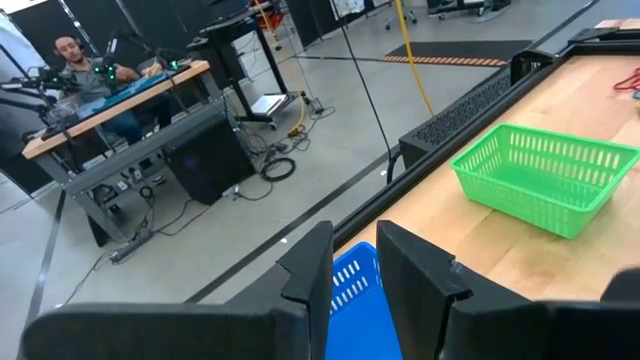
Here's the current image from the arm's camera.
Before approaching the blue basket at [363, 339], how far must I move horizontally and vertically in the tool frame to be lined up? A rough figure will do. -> right 3 centimeters, down 20 centimeters
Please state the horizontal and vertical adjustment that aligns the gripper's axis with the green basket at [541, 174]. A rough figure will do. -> right 27 centimeters, down 7 centimeters
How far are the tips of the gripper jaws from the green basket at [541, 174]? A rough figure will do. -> 40 centimeters
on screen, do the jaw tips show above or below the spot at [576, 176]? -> below
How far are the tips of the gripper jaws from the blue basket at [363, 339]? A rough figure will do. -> 25 centimeters
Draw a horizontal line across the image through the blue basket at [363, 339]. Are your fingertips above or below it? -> above
